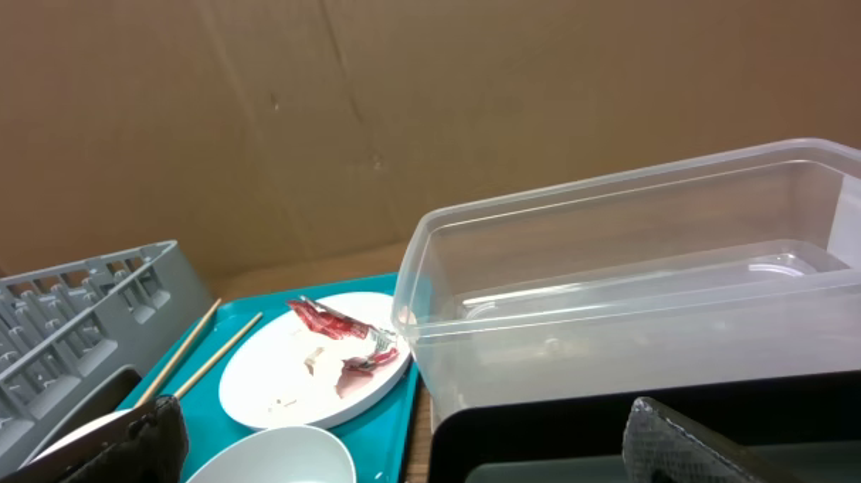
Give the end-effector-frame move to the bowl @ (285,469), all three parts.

0.080m to the left; 0.190m down; 0.148m forward

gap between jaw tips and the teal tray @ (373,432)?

0.267m

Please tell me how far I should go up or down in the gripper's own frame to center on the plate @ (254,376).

0.212m down

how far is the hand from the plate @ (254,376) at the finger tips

0.372m

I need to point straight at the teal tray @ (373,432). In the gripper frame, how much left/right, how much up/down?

0.023m to the left; 0.192m down

